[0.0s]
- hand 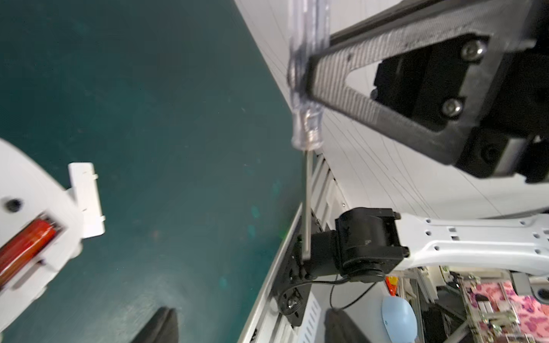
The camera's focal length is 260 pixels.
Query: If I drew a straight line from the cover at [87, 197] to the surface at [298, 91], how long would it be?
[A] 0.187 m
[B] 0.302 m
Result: A
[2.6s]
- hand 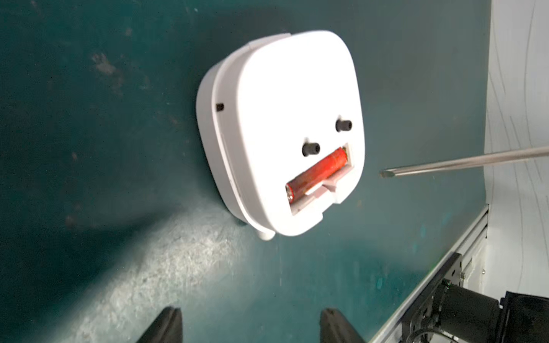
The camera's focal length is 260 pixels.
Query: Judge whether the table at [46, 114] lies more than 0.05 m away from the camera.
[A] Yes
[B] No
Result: A
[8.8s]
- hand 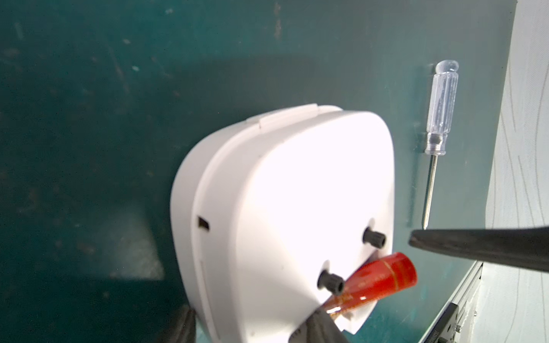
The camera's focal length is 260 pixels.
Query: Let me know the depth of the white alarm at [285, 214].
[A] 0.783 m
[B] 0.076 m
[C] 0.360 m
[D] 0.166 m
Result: B
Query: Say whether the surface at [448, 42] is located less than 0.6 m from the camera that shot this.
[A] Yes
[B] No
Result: A
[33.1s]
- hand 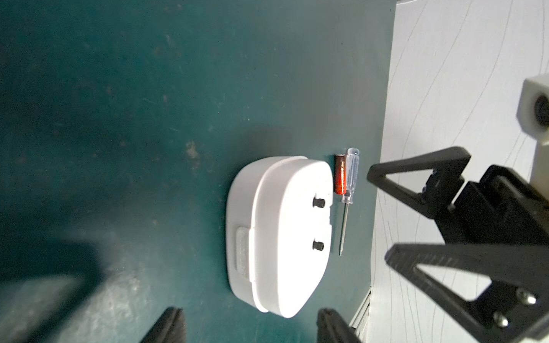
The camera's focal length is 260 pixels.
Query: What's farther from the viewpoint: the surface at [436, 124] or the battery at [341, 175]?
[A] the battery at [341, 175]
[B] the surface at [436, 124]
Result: B
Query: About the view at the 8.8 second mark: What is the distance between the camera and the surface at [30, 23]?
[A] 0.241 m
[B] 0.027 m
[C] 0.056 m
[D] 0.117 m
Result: C
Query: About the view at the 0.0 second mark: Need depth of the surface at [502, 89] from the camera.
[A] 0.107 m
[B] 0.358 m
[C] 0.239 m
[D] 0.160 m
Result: A
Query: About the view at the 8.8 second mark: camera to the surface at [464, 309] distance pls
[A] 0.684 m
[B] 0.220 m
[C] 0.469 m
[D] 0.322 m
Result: C
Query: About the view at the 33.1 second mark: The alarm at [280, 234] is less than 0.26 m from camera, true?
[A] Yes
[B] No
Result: A
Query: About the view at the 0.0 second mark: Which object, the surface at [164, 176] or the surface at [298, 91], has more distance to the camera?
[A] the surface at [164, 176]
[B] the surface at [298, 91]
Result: A
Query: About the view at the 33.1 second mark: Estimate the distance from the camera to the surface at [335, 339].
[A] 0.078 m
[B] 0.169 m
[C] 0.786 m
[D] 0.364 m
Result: A
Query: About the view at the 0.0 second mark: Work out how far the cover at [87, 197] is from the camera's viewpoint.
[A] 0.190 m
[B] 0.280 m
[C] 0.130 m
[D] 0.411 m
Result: A
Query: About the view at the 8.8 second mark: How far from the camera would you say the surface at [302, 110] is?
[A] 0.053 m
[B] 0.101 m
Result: B
